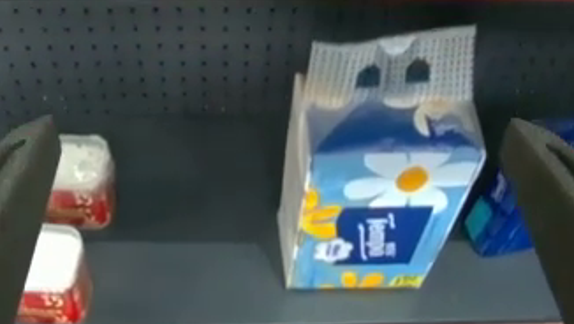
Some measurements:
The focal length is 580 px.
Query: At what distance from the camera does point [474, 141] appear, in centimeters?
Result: 45.7cm, roughly.
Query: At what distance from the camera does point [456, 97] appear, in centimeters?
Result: 47.5cm, roughly.
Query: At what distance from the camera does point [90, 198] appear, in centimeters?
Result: 56.8cm, roughly.
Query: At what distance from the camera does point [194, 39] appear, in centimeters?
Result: 64.9cm, roughly.
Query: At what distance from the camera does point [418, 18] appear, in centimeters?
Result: 66.4cm, roughly.
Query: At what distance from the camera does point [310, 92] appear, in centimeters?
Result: 46.1cm, roughly.
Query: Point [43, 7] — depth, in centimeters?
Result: Its depth is about 59.6cm.
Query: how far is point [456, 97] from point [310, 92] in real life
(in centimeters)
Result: They're about 11.8cm apart.
